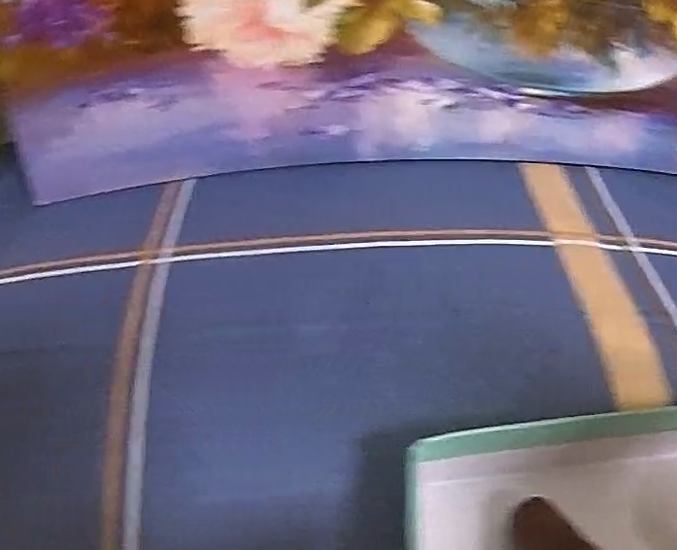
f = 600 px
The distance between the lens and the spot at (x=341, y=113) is 12.6 in.
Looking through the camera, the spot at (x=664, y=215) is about 12.2 in away.
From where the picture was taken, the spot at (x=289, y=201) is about 12.4 in away.
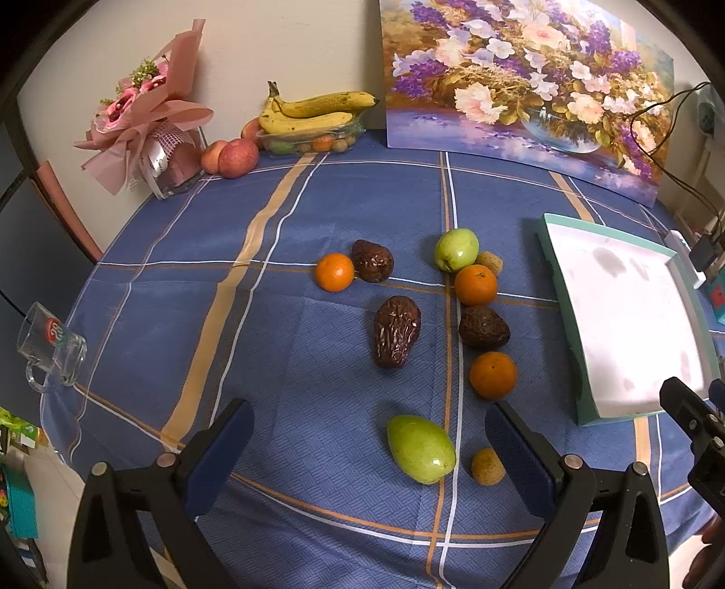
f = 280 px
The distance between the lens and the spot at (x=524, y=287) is 9.5 in.
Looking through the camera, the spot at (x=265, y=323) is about 9.6 in away.
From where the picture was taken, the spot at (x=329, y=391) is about 8.1 in away.
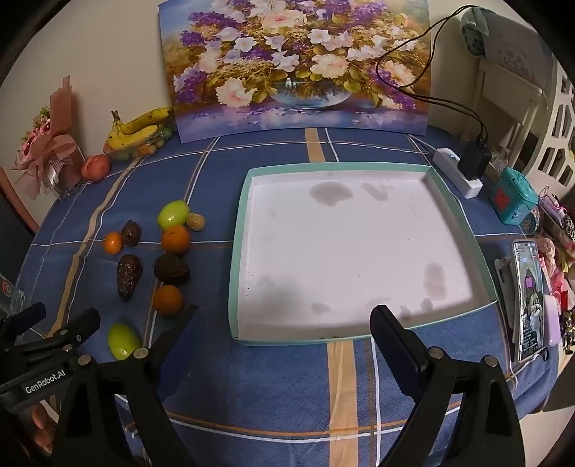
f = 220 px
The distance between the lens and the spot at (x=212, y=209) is 11.8 in.
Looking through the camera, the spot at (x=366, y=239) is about 9.8 in away.
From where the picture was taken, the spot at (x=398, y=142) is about 15.3 in away.
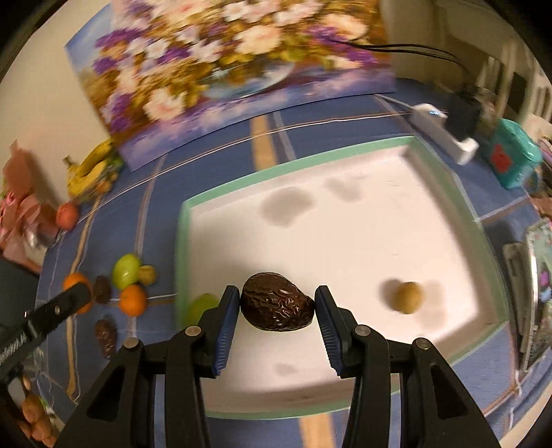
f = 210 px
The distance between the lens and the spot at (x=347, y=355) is 2.6 in.
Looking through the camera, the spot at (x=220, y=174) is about 10.9 in away.
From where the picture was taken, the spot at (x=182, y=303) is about 7.1 in away.
